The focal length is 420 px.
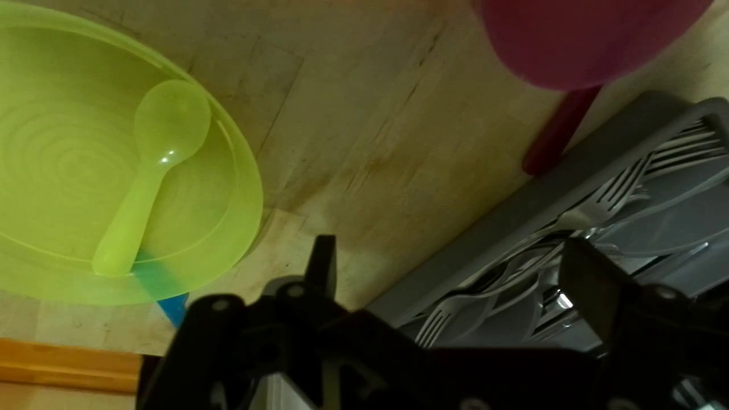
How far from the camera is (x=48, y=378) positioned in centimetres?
209.5

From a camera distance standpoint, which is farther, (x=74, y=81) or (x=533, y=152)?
(x=533, y=152)

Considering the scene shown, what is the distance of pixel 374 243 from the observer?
310 mm

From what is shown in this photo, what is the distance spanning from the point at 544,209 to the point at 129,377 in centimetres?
251.8

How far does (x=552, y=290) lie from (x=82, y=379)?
254.2cm

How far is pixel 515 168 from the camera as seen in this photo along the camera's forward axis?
27.8cm

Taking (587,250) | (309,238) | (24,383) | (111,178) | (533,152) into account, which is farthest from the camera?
(24,383)

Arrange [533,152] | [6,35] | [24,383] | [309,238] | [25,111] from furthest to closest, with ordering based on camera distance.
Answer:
[24,383] → [309,238] → [533,152] → [25,111] → [6,35]

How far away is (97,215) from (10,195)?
4.3 centimetres

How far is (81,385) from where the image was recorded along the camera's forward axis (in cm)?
217.9

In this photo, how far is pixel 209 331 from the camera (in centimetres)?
9.7

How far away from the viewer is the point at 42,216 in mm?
248

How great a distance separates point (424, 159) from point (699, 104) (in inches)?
5.70

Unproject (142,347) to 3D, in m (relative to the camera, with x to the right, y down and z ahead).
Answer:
(-0.194, 0.122, 0.361)

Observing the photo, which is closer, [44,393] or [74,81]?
[74,81]

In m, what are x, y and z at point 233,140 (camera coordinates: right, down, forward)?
(-0.072, -0.035, 0.224)

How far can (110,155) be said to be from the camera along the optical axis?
0.746ft

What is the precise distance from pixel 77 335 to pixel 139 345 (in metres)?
0.047

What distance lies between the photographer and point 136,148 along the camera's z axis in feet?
0.743

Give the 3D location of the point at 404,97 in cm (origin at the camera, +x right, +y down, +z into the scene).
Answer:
(2.0, -6.0, 23.0)

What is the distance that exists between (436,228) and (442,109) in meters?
0.101

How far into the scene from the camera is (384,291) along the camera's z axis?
35.3 cm

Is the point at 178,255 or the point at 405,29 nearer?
the point at 405,29
